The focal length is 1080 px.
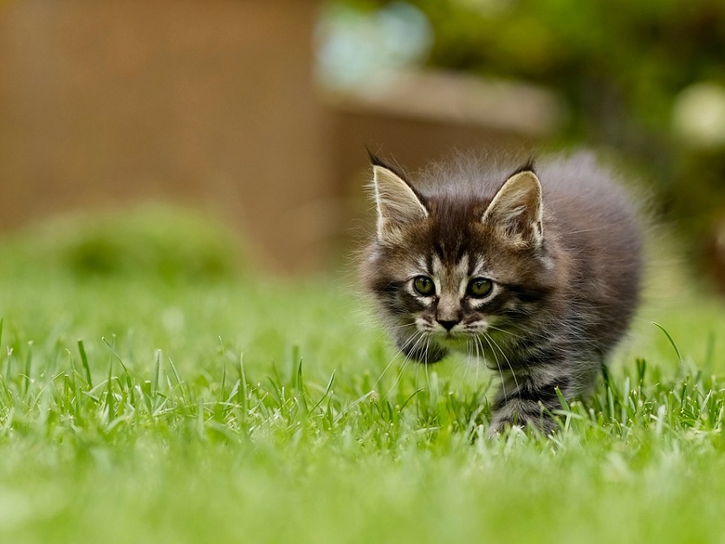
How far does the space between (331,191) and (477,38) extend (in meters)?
3.19

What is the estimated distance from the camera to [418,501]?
2.28 m

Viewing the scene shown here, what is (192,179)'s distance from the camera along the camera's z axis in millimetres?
12206

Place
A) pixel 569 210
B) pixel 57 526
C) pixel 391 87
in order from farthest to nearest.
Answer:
pixel 391 87
pixel 569 210
pixel 57 526

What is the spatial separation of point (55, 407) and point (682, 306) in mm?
6905

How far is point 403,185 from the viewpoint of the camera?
11.9 feet

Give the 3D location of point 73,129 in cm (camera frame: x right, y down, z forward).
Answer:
(-289, -143, 1103)

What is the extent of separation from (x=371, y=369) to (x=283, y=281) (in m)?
7.83

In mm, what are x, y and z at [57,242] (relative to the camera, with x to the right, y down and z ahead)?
(-2704, -258, 9796)

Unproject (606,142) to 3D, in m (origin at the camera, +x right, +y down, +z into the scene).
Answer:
(3.09, -1.64, 13.54)

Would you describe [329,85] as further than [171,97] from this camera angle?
Yes

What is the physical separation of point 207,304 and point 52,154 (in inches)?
185

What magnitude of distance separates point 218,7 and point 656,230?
836 centimetres

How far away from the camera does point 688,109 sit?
37.8 ft

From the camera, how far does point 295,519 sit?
2.16 m

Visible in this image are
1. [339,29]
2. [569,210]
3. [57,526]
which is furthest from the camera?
[339,29]

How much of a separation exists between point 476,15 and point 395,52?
4.30 metres

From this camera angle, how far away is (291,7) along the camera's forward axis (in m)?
13.0

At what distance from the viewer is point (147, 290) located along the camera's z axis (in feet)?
26.2

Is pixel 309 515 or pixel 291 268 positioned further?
pixel 291 268

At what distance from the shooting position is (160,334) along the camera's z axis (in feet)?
17.6

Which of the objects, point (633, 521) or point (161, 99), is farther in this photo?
point (161, 99)

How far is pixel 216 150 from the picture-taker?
1228cm
